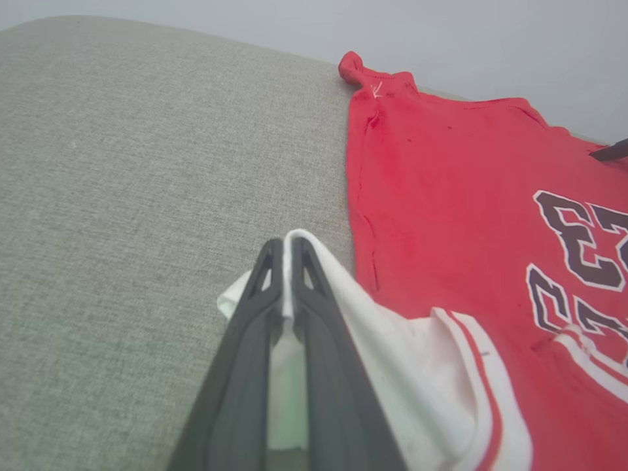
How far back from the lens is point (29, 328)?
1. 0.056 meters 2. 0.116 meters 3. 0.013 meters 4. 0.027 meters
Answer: 2.
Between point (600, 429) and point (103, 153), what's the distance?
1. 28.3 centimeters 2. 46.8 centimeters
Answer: 1.
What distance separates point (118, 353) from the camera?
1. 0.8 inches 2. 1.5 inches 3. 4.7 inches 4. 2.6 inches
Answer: 3.
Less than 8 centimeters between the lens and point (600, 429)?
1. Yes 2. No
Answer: 2.
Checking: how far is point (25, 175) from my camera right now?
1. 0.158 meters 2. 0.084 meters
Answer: 1.
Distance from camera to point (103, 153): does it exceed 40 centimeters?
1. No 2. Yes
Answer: 1.
